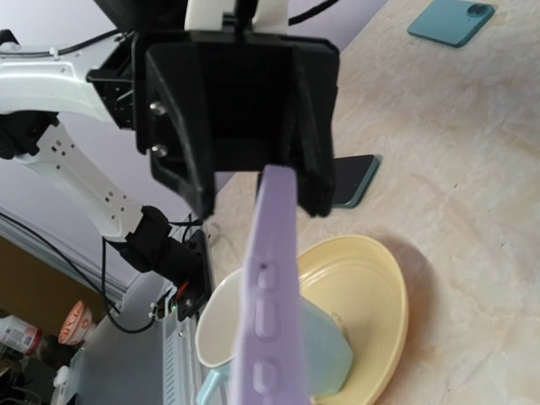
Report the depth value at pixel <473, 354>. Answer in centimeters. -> Around 26.7 cm.
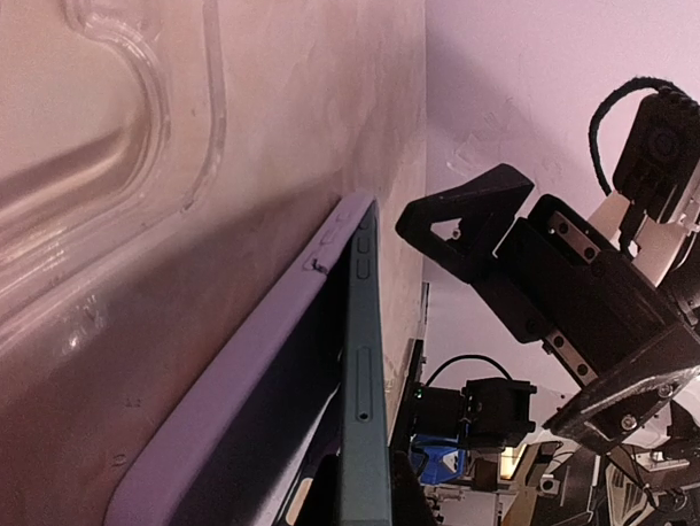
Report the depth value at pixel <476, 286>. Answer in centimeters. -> Around 21.5 cm.
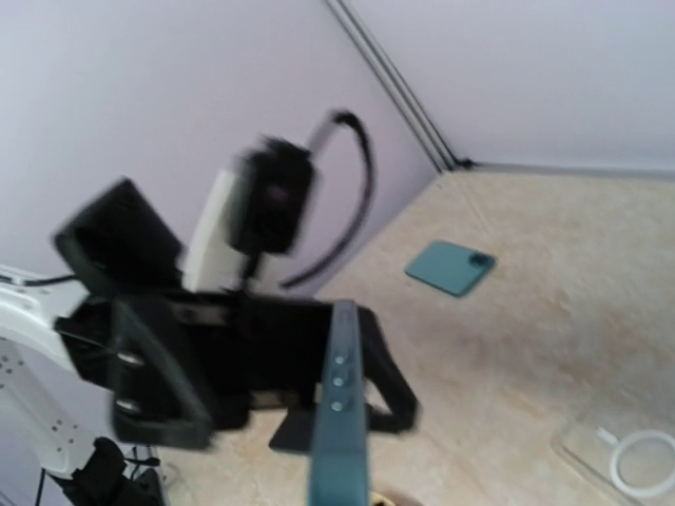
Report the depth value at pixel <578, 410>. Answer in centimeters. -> Around 42.2 cm.
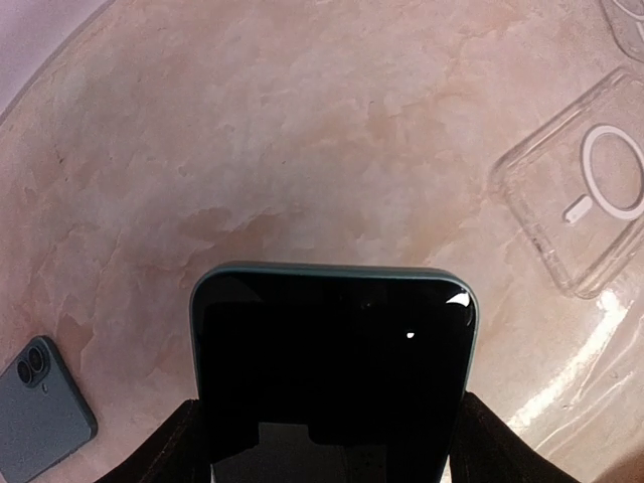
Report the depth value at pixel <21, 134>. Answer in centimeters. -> Around 18.8 cm.
